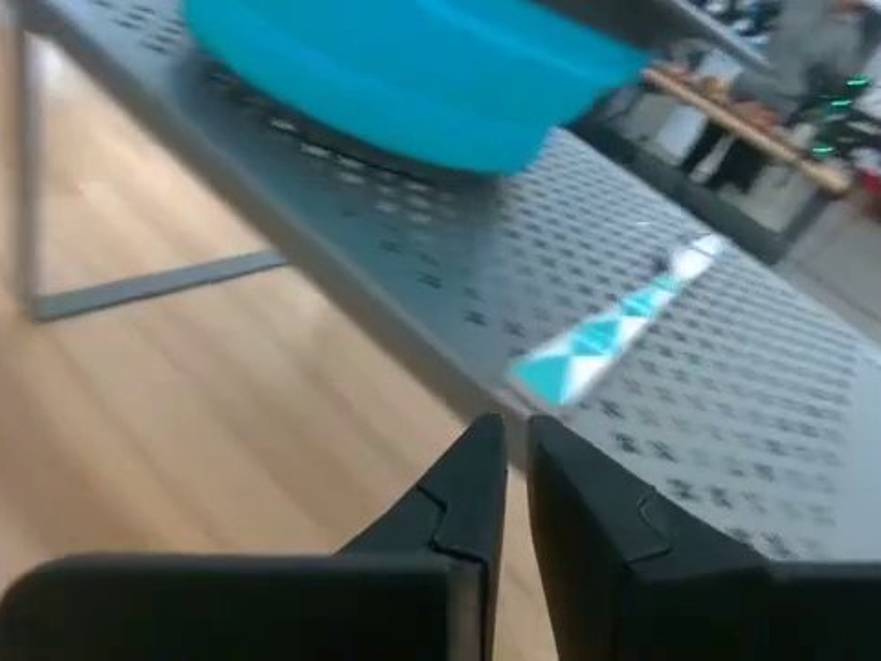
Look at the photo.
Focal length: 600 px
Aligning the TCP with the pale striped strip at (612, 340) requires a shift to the right.
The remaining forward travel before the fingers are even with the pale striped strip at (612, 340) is 6.6 cm.
